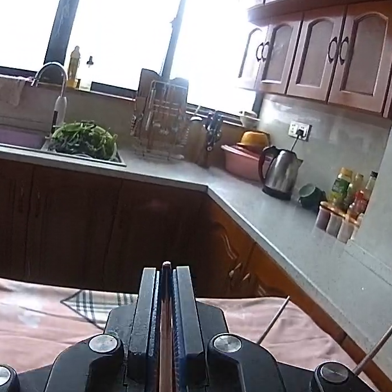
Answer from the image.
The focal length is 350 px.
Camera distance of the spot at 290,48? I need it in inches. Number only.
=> 57.8
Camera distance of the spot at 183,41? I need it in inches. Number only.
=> 78.0
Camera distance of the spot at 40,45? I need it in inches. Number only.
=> 67.5
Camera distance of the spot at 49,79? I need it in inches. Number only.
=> 63.5
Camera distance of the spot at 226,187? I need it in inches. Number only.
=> 60.2
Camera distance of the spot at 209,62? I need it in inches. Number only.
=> 81.1
